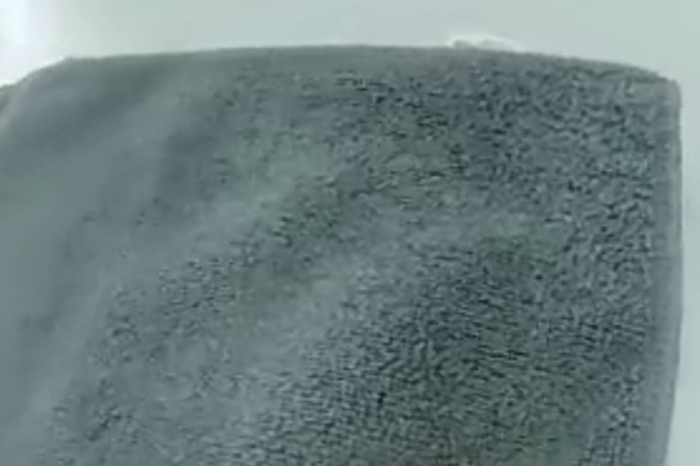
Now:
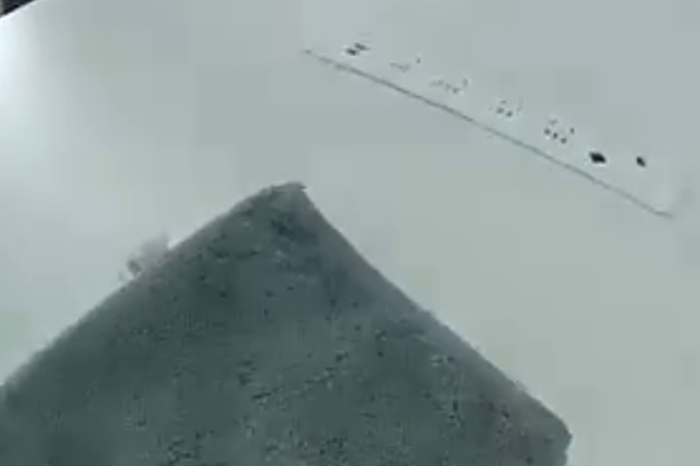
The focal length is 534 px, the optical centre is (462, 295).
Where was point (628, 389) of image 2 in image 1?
out of view
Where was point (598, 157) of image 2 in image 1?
out of view
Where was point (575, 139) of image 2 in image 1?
out of view
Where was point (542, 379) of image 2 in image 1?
out of view
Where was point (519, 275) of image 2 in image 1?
[661, 3]
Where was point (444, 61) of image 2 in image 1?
out of view
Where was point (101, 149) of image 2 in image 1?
out of view
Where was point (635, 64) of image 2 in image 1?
out of view
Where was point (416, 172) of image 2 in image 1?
out of view
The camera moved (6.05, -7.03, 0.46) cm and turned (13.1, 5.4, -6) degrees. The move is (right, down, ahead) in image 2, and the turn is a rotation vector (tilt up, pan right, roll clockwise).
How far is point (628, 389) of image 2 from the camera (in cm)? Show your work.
Same point in image 1: out of view, so can't triangulate
Depth ≈ 22.1 cm
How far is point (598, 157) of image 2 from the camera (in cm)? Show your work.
Same point in image 1: out of view, so can't triangulate
Depth ≈ 32.7 cm
